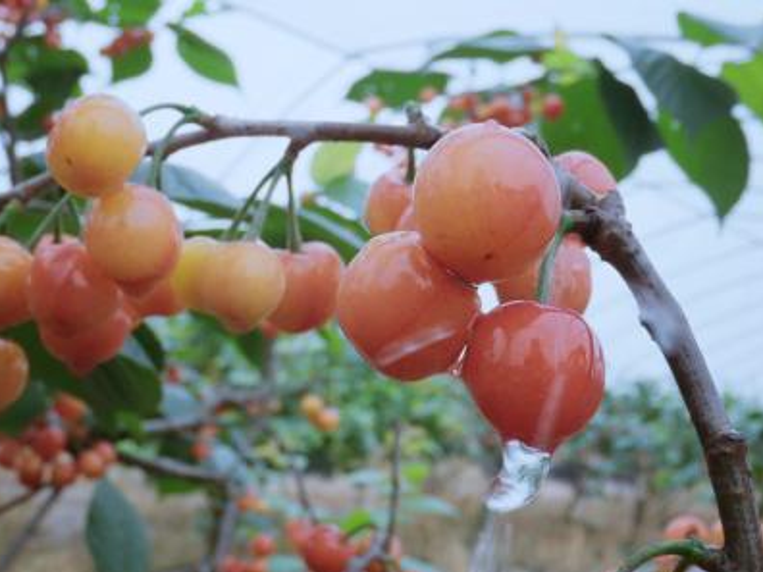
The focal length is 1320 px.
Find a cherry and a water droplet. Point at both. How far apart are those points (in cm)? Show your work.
Cherry: pixel (486, 203), depth ≈ 18.0 cm
Water droplet: pixel (517, 478), depth ≈ 17.3 cm
Offset in the image plane ≈ 3.7 cm
Depth offset = 18.0 - 17.3 = 0.7 cm
Distance = √(offset in the image plane² + depth offset²) = √(3.7² + 0.7²) = 3.8 cm
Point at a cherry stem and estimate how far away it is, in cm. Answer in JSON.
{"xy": [552, 259], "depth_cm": 18.9}
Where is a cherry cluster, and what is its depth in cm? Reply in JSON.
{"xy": [473, 249], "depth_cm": 18.2}
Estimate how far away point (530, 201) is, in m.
0.180
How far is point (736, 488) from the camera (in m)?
0.166
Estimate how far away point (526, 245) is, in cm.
18.2
